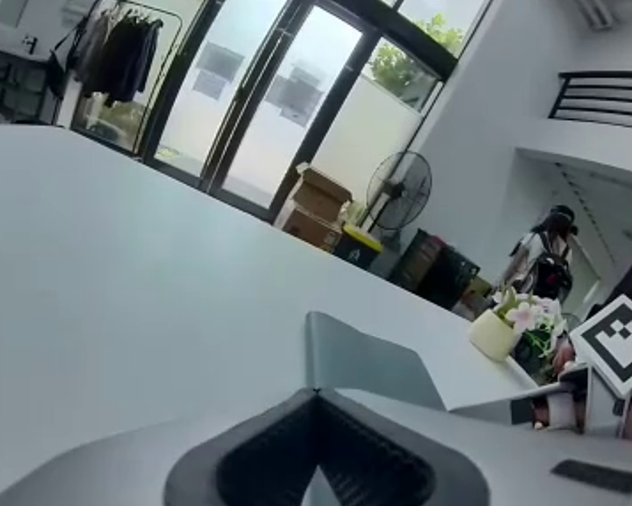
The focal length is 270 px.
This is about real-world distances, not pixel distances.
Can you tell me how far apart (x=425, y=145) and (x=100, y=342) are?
293.8 cm

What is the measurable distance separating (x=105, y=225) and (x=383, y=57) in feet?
10.096

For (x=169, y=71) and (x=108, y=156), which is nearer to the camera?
(x=108, y=156)

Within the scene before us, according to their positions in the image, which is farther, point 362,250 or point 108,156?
point 362,250

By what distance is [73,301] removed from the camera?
15.0 centimetres

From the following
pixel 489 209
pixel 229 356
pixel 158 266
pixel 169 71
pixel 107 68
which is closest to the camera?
pixel 229 356

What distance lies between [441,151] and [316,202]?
1.450 m

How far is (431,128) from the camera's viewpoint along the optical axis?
247.2 cm

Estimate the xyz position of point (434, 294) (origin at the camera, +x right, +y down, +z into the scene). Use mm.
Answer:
(1135, 394, 2420)

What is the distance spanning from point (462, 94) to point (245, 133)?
89.61 inches

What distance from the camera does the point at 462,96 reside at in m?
2.363

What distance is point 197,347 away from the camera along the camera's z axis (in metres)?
0.183

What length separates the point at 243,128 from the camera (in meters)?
2.495

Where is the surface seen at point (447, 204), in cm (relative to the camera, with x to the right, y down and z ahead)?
(145.5, -54.8, 279.0)

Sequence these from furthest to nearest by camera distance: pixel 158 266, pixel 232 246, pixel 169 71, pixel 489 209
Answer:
pixel 489 209 > pixel 169 71 > pixel 232 246 > pixel 158 266

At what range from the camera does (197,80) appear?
2.243 metres

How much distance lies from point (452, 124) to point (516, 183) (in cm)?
118.1

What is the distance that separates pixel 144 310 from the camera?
184mm

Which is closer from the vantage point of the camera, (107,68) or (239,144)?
(107,68)

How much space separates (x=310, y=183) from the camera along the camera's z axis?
7.754 feet

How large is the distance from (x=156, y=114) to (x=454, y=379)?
3.040 metres

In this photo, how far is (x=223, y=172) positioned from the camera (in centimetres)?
263.7

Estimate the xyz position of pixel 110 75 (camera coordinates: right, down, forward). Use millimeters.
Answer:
(-1644, -1449, 1616)
